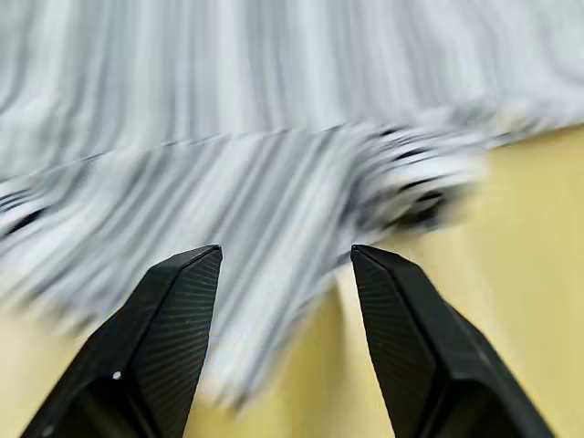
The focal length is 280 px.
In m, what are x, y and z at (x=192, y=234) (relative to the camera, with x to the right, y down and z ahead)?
(-0.047, 0.000, 0.133)

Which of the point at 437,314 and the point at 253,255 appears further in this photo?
the point at 253,255

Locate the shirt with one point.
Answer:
[275, 138]

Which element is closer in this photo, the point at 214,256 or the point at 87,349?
the point at 87,349

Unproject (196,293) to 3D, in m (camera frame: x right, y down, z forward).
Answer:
(-0.027, 0.017, 0.079)

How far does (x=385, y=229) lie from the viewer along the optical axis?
0.13 meters

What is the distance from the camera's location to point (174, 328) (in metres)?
0.07

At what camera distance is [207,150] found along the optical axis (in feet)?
0.49

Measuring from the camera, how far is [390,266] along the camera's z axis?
71 millimetres

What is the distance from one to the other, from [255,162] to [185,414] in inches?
4.40

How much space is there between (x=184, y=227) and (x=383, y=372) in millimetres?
105

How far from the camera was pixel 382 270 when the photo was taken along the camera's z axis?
7.2 cm

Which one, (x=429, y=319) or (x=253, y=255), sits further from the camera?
(x=253, y=255)

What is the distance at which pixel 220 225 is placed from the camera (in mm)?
134

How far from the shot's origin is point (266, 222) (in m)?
0.13

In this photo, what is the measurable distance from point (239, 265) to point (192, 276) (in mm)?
50

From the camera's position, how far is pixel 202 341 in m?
0.08
